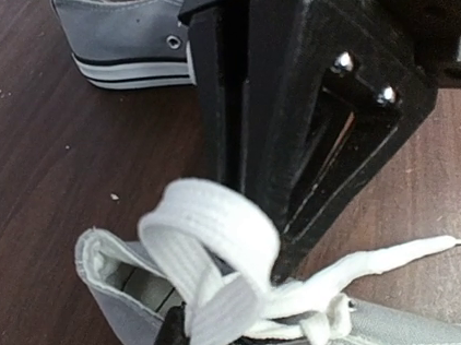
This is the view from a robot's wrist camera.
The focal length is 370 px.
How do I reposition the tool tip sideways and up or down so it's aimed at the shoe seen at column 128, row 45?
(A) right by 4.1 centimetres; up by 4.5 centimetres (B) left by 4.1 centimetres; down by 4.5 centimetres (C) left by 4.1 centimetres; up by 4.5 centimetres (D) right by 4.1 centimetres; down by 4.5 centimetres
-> (C)
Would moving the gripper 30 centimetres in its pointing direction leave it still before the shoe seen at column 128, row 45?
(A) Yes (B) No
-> (B)
